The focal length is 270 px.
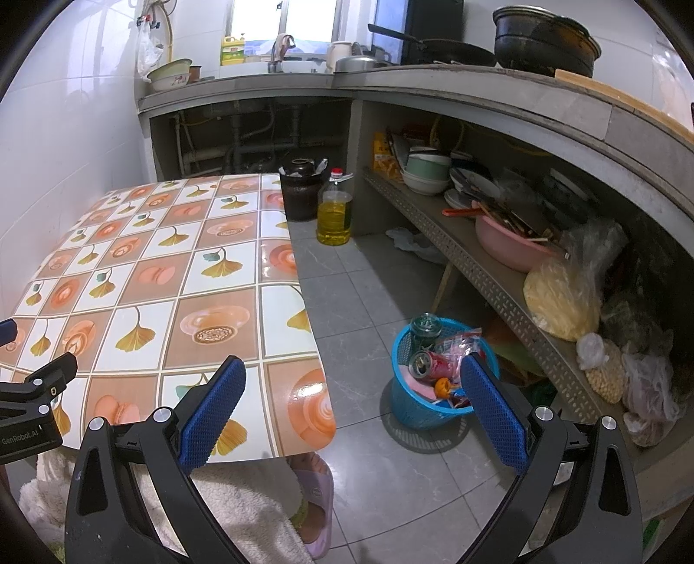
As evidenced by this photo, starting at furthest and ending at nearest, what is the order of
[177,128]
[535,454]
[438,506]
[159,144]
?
[177,128] → [159,144] → [438,506] → [535,454]

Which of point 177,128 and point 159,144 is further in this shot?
point 177,128

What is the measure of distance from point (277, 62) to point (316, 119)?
0.461 metres

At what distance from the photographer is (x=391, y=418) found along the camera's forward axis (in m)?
0.630

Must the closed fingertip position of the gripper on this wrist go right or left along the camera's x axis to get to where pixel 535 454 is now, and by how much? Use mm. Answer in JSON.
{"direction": "right", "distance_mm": 46}

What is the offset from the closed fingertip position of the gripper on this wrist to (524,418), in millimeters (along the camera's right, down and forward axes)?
(51, 4, -66)

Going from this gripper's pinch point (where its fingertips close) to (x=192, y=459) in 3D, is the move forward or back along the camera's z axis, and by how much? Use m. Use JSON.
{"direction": "back", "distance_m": 0.074}

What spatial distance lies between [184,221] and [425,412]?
0.574m

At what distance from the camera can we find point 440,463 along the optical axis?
0.533m

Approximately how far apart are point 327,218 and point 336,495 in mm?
1043

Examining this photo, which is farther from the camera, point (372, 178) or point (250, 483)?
point (372, 178)

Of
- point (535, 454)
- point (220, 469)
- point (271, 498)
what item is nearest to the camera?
point (535, 454)

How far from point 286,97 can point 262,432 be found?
4.484 ft

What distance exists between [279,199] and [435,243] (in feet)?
1.415

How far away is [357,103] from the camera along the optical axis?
0.905 meters

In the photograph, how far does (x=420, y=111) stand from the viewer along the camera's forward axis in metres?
0.940

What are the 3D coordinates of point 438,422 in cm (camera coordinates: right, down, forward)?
(19.0, 30.9, 53.3)

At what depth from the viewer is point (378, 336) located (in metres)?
0.836

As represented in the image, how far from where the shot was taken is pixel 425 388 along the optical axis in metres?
0.513

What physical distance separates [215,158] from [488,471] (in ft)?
6.392

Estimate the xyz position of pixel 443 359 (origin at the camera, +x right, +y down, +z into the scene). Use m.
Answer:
(0.189, 0.155, 0.537)

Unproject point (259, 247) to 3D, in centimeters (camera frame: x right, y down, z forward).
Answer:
(-12.4, -5.1, 33.0)

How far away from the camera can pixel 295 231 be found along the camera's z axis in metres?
1.284

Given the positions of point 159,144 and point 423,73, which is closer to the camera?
point 423,73

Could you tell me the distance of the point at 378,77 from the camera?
623 millimetres

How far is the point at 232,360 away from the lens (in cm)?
10.2

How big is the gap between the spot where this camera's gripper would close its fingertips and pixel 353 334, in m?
0.715
